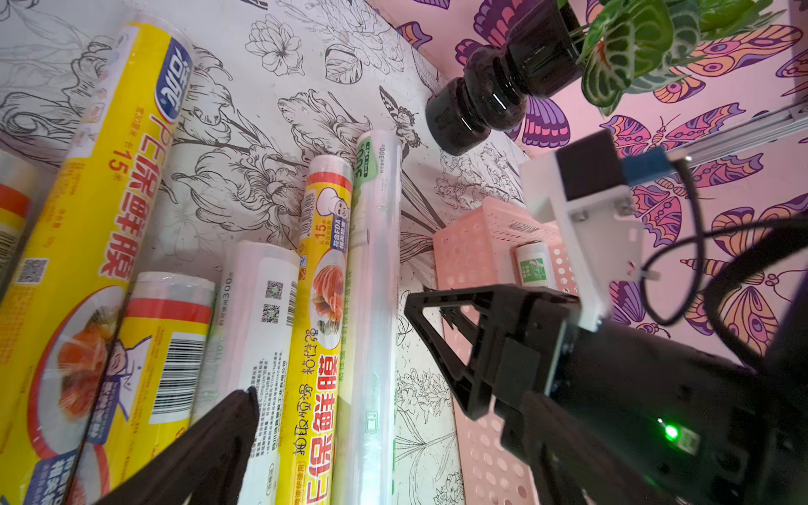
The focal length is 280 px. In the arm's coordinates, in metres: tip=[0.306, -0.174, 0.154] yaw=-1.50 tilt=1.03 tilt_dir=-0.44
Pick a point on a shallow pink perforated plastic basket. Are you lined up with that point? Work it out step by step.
Shallow pink perforated plastic basket: at (475, 244)
Going straight down, the gripper lands at: (282, 389)
Gap right in the picture ≈ 0.173 m
Gap up in the picture ≈ 0.122 m
Picture right, in the arm's axes = (cos(yaw), sin(yaw)) = (cos(-1.50), sin(-1.50)) = (0.071, -0.997)
Picture up, in the arm's axes = (-sin(yaw), cos(yaw)) = (0.997, 0.071)
Move = gap right × picture right + gap up × picture up = 0.173 × (0.071, -0.997) + 0.122 × (0.997, 0.071) = (0.134, -0.164) m
Goal = tip + move = (0.306, -0.174) + (0.134, -0.164) = (0.440, -0.338) m
Distance to move = √(0.134² + (-0.164)²) = 0.212 m
Lined up (within 0.02 m)? 0.212 ≥ 0.02, so no
